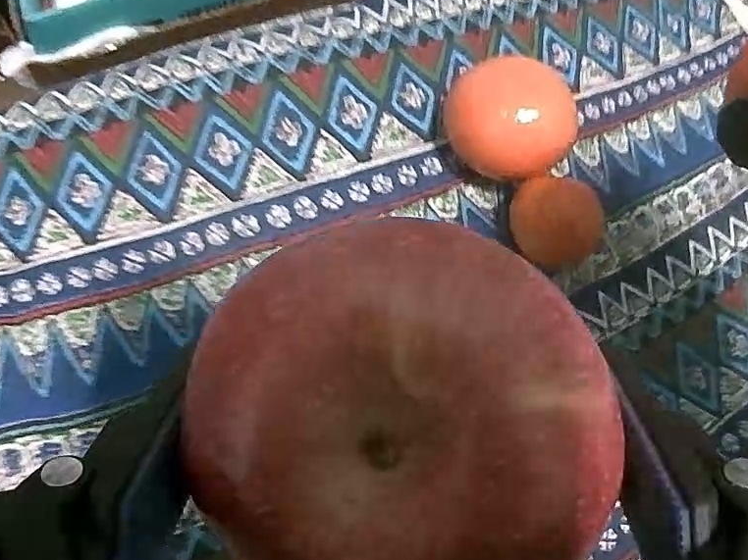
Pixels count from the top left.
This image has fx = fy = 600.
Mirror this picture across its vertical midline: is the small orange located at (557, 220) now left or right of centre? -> left
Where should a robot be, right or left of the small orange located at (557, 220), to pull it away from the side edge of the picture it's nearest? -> left
